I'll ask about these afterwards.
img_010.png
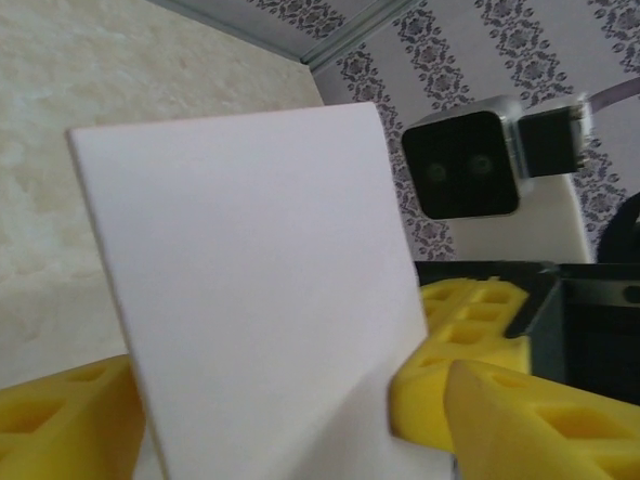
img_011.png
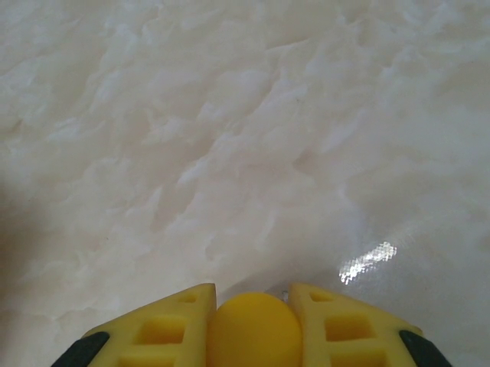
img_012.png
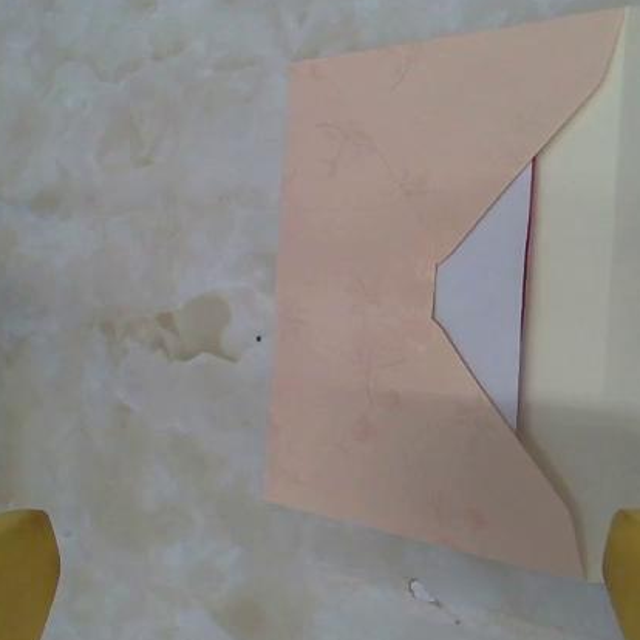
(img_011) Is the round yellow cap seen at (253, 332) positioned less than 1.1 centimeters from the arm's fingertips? no
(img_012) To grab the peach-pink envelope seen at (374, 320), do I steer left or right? right
